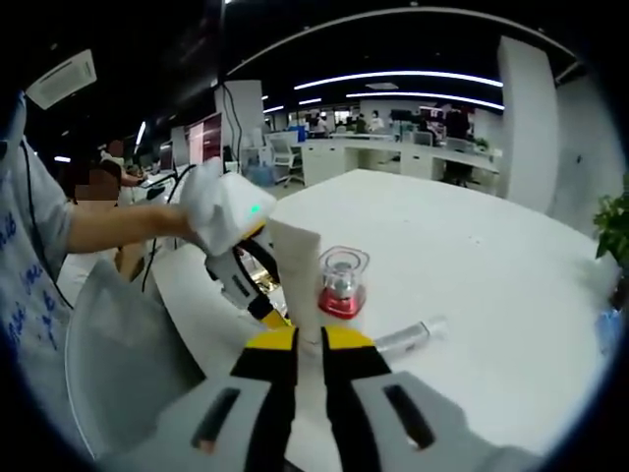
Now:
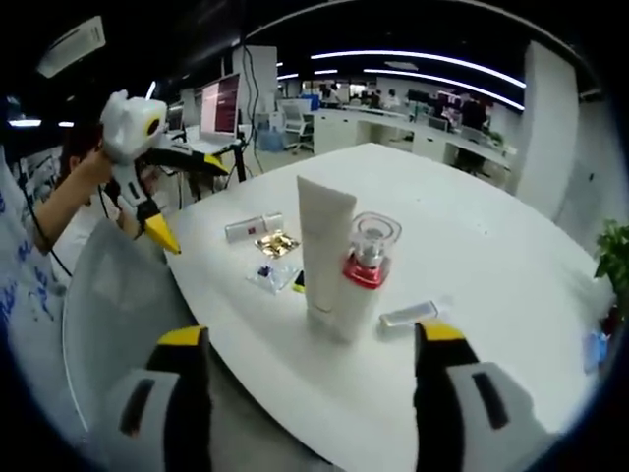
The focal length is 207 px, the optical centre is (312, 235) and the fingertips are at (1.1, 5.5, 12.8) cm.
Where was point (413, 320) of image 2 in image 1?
[402, 343]
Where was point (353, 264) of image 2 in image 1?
[327, 297]
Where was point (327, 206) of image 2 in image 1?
[296, 246]
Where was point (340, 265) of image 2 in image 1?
[315, 299]
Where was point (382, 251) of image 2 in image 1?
[354, 281]
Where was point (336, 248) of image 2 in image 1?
[310, 284]
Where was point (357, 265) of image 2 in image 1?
[331, 298]
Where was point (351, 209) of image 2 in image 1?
[317, 247]
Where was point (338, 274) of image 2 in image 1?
[316, 309]
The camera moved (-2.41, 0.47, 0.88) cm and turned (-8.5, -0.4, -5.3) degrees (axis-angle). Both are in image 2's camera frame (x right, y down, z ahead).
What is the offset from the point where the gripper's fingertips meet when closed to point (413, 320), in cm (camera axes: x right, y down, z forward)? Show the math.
In image 1: (402, 343)
Lens distortion: too large to triangulate
Depth ~ 22.7 cm
Right of the camera ~ 13.0 cm
Down from the camera ~ 11.0 cm
From the fingertips = (right, down, depth) - fingertips = (13.0, 11.0, 22.7) - (1.1, 5.5, 12.8) = (11.9, 5.5, 9.9) cm
Would closing now pinch that exact spot? no
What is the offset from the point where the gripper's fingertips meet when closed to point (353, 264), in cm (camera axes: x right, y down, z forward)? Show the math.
In image 1: (327, 297)
Lens distortion: small
With the camera's turn undone = (327, 297) rotated by (8.5, 0.4, 5.3) degrees = (324, 266)
Disparity in x = 324 - 353 = -29 px
Pixels from centre = 324 - 312 = 12 px
Depth = (focal length * move right - pixels from centre * move ahead) / disparity = (207 * (-2.41) - 12 * 0.88) / (-29) = (-498.87 - 10.56) / (-29) = -509.43 / (-29) = 17.6 cm
Right of the camera = (x - centre x) * depth / focal length = (353 - 312) * 17.6 / 207 = 3.5 cm
Down from the camera = (y - centre y) * depth / focal length = (264 - 235) * 17.6 / 207 = 2.5 cm
From the fingertips = (right, down, depth) - fingertips = (3.5, 2.5, 17.6) - (1.1, 5.5, 12.8) = (2.4, -3.0, 4.8) cm
Would closing now pinch that exact spot? no
